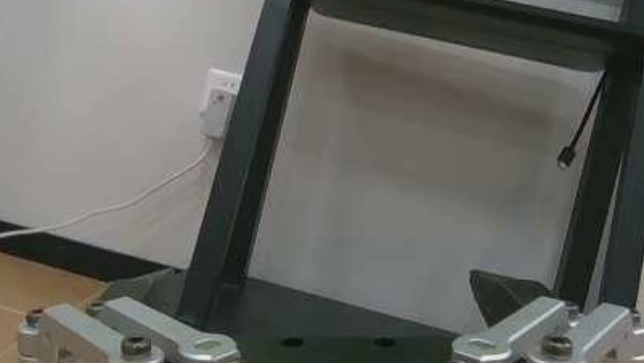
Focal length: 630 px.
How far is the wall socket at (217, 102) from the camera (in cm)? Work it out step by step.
True size ≈ 12.2 cm
Edges: (208, 136), (226, 73)
Size in pixels = √((226 - 208)² + (136 - 73)²) = 66 px
Depth = focal length · true size / size in pixels = 630 · 12.2 / 66 = 116.5 cm
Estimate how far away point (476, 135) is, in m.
1.108
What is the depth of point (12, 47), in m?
1.207
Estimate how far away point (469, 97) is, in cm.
110.8
